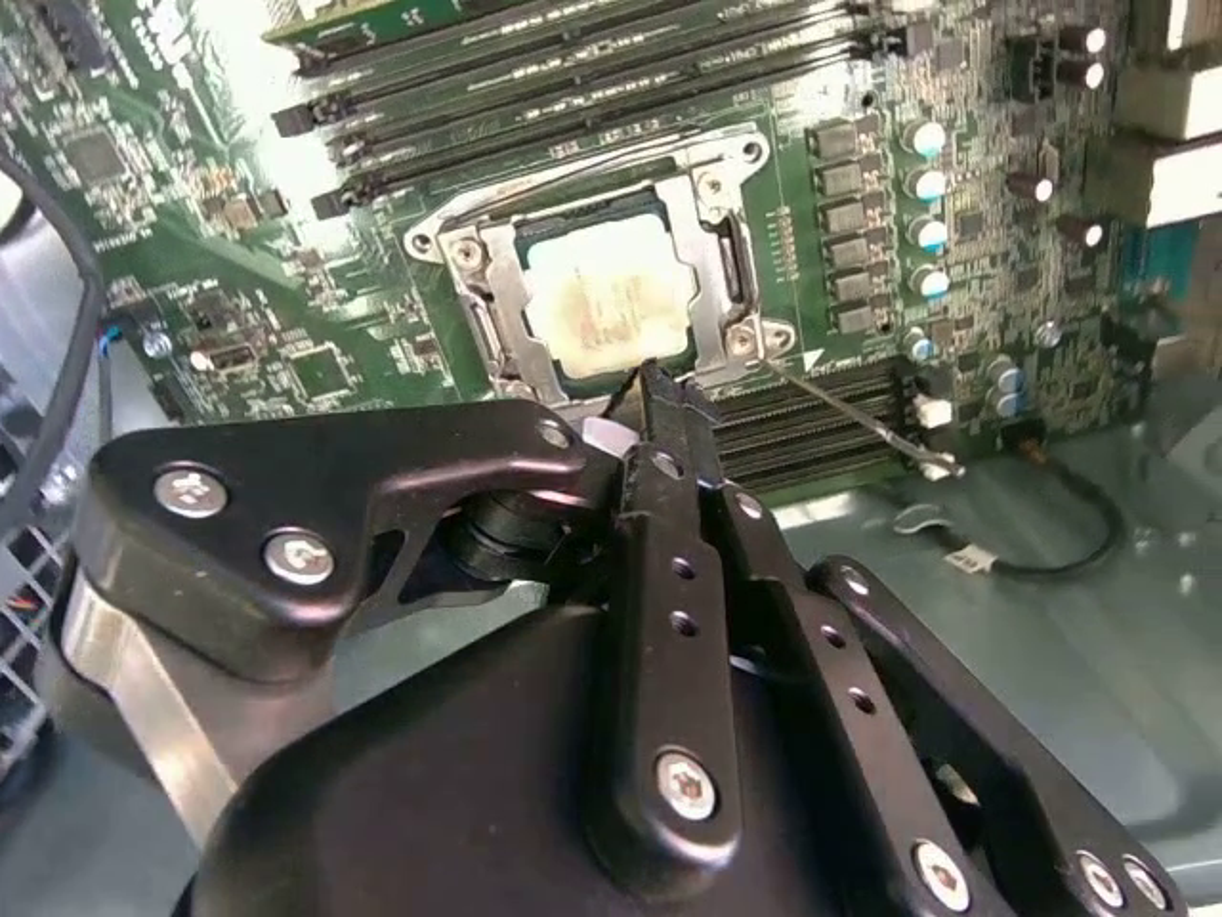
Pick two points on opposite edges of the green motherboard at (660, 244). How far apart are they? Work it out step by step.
True size ≈ 29.3 cm
Edge pixels: (96, 244), (1121, 244)
Size in the image = 1121 - 96 = 1025 px
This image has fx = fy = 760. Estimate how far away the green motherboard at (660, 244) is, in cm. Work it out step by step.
Depth = focal length × true size / size in the image = 760 × 29.3 / 1025 = 21.7 cm
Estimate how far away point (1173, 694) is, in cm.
17.6
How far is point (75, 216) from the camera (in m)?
0.203
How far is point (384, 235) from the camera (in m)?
0.211
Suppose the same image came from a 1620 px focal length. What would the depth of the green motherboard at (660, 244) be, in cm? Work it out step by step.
Depth = focal length × true size / size in the image = 1620 × 29.3 / 1025 = 46.3 cm
